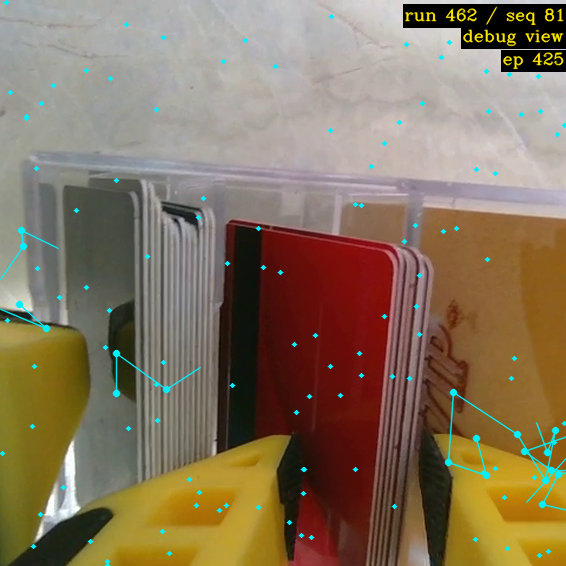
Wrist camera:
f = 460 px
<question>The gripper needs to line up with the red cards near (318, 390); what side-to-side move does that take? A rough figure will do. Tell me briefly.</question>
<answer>Approximately 8 millimetres left.</answer>
